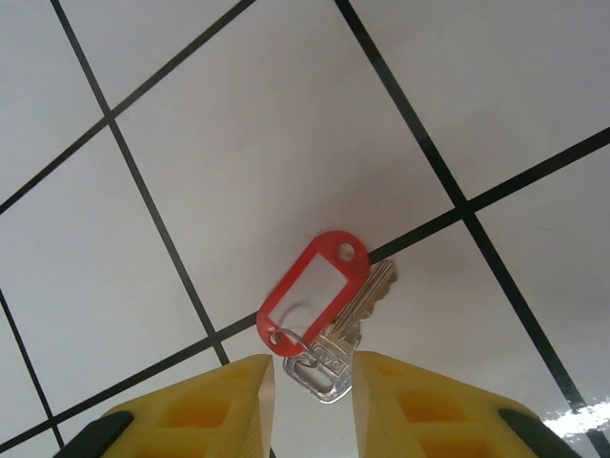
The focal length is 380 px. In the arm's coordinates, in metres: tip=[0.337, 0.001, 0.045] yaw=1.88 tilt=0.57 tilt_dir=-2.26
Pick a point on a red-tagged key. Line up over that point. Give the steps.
Red-tagged key: pixel (327, 276)
Spot straight below the gripper: (346, 335)
Gap right in the image ≈ -0.006 m
Gap up in the image ≈ 0.020 m
Image right, in the arm's axes = (cos(yaw), sin(yaw)) = (cos(1.88), sin(1.88)) = (-0.304, 0.953)
Image up, in the arm's axes = (-sin(yaw), cos(yaw)) = (-0.953, -0.304)
Move = gap right × image right + gap up × image up = -0.006 × (-0.304, 0.953) + 0.020 × (-0.953, -0.304) = (-0.017, -0.012) m
New position = tip + move = (0.337, 0.001) + (-0.017, -0.012) = (0.320, -0.011) m
Length of the move = √((-0.017)² + (-0.012)²) = 0.021 m
Lined up to begin with (within 0.02 m)? 0.021 ≥ 0.02, so no
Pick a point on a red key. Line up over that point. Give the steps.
Red key: pixel (337, 247)
Spot straight below the gripper: (346, 335)
Gap right in the image ≈ -0.002 m
Gap up in the image ≈ 0.029 m
Image right, in the arm's axes = (cos(yaw), sin(yaw)) = (cos(1.88), sin(1.88)) = (-0.304, 0.953)
Image up, in the arm's axes = (-sin(yaw), cos(yaw)) = (-0.953, -0.304)
Move = gap right × image right + gap up × image up = -0.002 × (-0.304, 0.953) + 0.029 × (-0.953, -0.304) = (-0.027, -0.011) m
New position = tip + move = (0.337, 0.001) + (-0.027, -0.011) = (0.310, -0.010) m
Length of the move = √((-0.027)² + (-0.011)²) = 0.029 m
Lined up to begin with (within 0.02 m)? 0.029 ≥ 0.02, so no
